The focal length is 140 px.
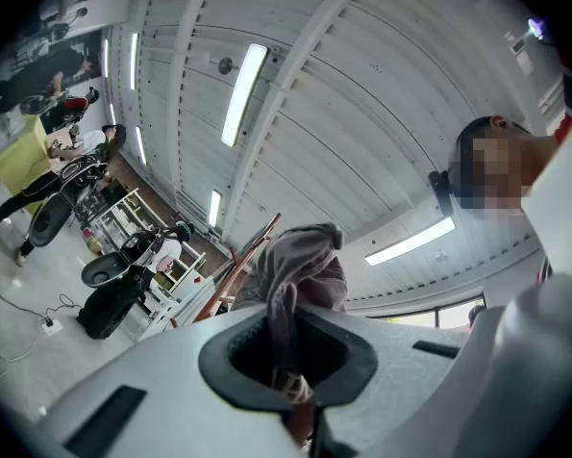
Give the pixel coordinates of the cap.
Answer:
(305,263)

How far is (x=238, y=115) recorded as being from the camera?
1.342 meters

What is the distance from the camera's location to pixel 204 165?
2629mm

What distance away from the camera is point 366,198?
5.767 ft

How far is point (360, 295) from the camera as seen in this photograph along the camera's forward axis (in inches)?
128.68

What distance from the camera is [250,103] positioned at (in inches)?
59.72

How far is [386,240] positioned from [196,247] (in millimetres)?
4572

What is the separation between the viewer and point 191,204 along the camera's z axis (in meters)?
3.556

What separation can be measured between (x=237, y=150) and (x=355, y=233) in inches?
88.72

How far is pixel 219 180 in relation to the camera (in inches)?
106.93

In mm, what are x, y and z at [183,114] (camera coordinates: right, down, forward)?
(-1886, -2152, 1940)

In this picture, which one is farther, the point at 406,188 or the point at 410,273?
the point at 410,273

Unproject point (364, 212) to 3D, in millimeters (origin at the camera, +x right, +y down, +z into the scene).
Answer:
(1098, -239, 1887)

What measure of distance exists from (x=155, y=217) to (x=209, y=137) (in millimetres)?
2855

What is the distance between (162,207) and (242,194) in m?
3.134

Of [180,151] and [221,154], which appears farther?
[180,151]

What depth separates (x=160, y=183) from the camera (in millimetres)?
3750

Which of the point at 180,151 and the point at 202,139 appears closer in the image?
the point at 202,139
